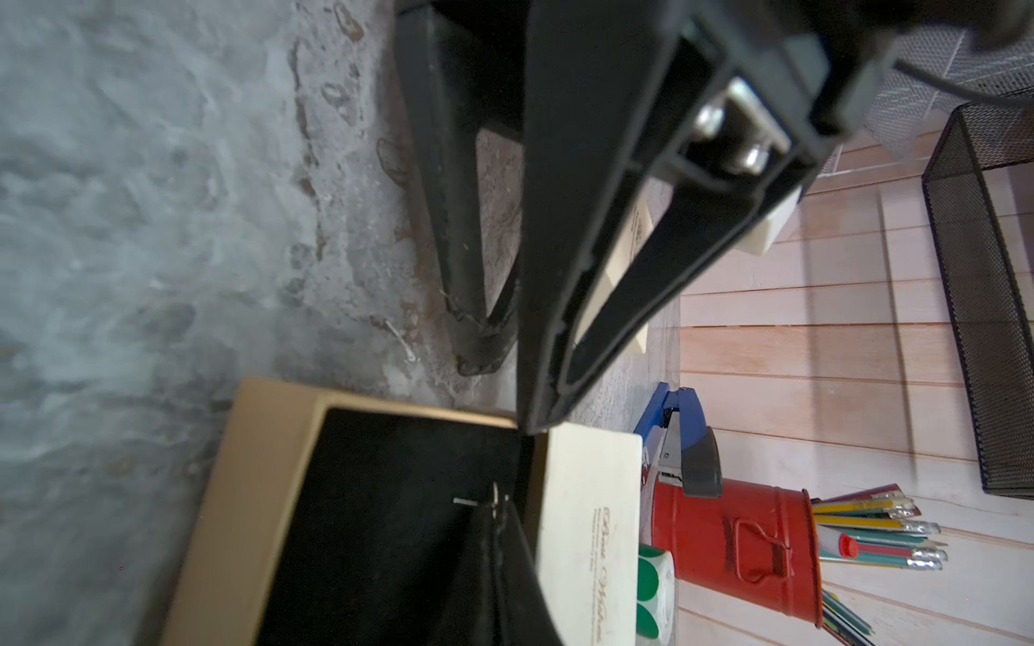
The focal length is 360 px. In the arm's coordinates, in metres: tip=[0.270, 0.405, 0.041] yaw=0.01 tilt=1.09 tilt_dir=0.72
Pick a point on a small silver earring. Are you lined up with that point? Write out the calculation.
Small silver earring: at (466, 502)
Going straight down, the gripper lands at: (427, 504)
Error right in the picture ≈ -0.009 m, ignoring height (the point only appears right of the landing spot because of the viewpoint)
Error up in the picture ≈ 0.007 m
Picture right, in the arm's axes = (cos(yaw), sin(yaw)) = (cos(0.01), sin(0.01)) = (1.000, 0.010)
Picture up, in the arm's axes = (-sin(yaw), cos(yaw)) = (-0.010, 1.000)
Move = error right * picture right + error up * picture up = -0.009 * (1.000, 0.010) + 0.007 * (-0.010, 1.000) = (-0.009, 0.007) m
New position = tip + move = (0.270, 0.405) + (-0.009, 0.007) = (0.261, 0.412) m
Distance to move = sqrt((-0.009)^2 + 0.007^2) = 0.011 m
Lined up (within 0.02 m)? 0.011 < 0.02, so yes
